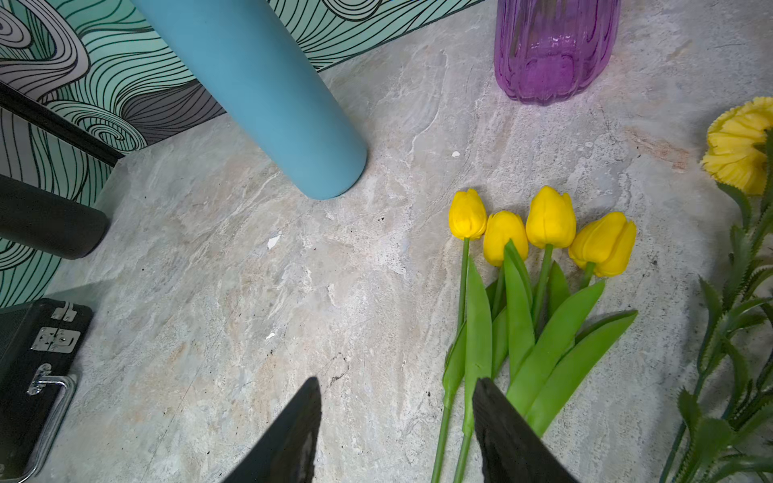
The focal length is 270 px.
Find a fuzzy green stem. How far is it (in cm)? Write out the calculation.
Position in the image: (548, 247)
Edges: (533, 325), (550, 244)
Size in the image = √((550 − 533)² + (325 − 244)²) = 83 px
True size ≈ 6.0 cm
Distance = focal length × true size / size in the image = 270 × 6.0 / 83 = 19.5 cm
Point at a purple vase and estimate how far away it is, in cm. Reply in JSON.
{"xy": [554, 41], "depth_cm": 23.7}
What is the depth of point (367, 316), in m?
0.268
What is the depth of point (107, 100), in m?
0.589
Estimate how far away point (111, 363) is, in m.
0.374
